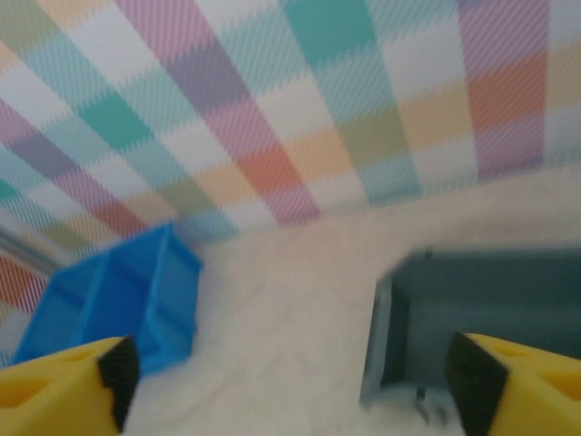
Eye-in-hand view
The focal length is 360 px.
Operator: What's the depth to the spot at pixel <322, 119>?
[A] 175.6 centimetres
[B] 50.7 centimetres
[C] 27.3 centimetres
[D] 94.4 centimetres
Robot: B
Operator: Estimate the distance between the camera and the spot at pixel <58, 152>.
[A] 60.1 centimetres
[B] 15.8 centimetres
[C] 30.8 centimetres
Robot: A
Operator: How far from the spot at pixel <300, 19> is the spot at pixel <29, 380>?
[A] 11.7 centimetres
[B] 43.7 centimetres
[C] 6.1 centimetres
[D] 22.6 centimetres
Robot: B
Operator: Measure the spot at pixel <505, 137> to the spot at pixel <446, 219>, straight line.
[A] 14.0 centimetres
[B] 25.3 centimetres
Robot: A
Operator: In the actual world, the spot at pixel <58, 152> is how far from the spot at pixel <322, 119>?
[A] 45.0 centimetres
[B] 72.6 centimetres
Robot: A
